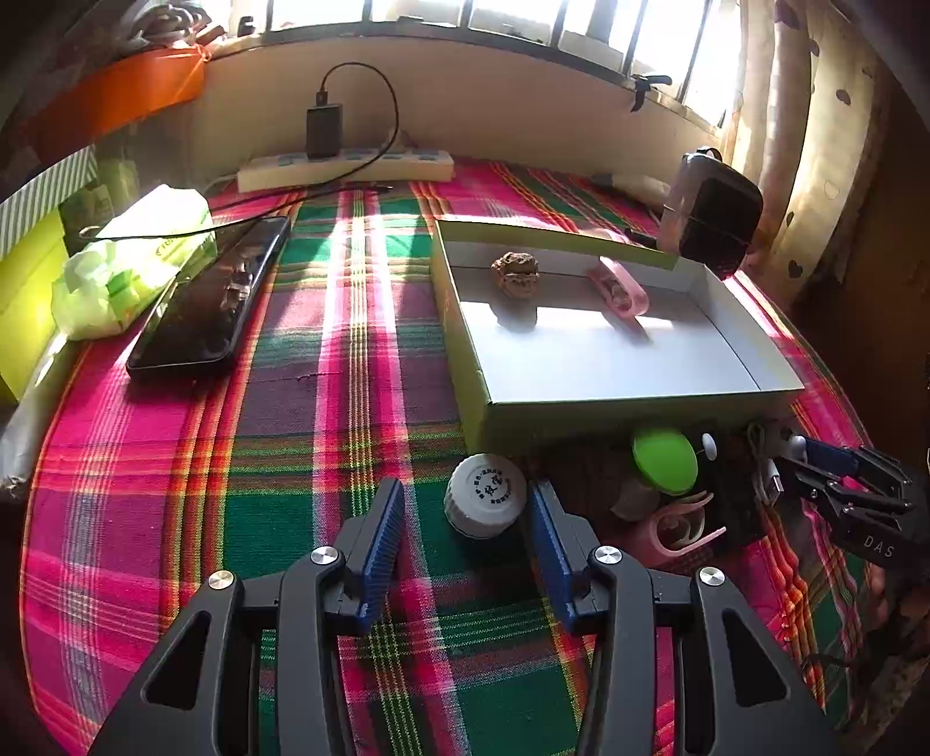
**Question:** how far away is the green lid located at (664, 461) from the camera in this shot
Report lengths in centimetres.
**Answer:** About 11.8 cm from the camera.

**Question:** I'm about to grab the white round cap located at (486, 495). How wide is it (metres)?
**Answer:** Around 0.027 m across.

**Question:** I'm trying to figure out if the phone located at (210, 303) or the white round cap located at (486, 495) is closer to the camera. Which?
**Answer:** The white round cap is closest.

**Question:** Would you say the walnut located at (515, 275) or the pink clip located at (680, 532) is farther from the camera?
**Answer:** My answer is the walnut.

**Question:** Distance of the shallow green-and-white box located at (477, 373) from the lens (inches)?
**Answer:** Around 4.8 in.

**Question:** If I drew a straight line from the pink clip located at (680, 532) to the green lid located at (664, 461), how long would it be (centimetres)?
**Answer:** About 3.3 cm, straight-line.

